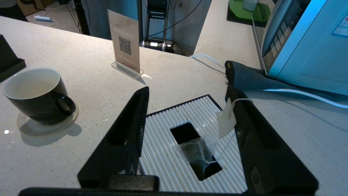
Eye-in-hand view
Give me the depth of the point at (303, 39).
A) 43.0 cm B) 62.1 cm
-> A) 43.0 cm
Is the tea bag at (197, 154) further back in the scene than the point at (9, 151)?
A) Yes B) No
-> B) No
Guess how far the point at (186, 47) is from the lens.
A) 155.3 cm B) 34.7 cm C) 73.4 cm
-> A) 155.3 cm
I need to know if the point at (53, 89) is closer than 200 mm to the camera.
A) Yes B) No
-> B) No
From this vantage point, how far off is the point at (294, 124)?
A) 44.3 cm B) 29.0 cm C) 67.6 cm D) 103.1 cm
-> A) 44.3 cm
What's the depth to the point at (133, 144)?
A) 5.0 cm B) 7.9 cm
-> B) 7.9 cm
